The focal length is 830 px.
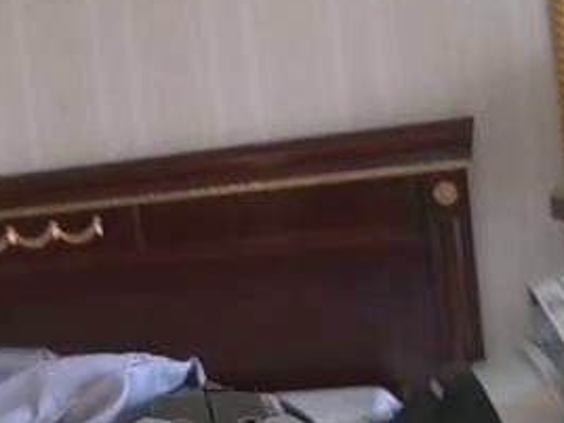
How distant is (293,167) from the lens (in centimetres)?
175.9

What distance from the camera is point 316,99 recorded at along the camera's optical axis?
71.23 inches

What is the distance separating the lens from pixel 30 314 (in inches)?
74.04

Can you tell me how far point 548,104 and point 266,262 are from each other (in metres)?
0.647

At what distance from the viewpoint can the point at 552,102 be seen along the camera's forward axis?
1739 millimetres

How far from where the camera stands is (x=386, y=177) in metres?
1.740

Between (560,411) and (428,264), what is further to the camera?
(428,264)

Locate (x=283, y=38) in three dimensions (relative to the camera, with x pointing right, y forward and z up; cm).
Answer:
(-0.1, 181.0, 37.2)

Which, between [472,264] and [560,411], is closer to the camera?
[560,411]

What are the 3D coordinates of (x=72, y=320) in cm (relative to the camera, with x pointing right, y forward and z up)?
(-48.2, 186.6, -25.3)

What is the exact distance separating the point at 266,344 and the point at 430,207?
1.476ft

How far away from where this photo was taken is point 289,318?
5.896 ft

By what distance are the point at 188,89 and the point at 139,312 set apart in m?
0.512

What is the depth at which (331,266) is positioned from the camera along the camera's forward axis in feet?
5.822

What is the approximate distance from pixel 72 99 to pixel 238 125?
39.8cm

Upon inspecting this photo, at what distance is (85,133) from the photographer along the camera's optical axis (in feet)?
6.196

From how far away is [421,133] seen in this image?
170.9 cm

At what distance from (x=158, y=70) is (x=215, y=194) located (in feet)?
1.041

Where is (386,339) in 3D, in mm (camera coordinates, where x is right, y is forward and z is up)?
(212, 1774, -268)

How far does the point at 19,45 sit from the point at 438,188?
100.3cm

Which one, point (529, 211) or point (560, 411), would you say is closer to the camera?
point (560, 411)
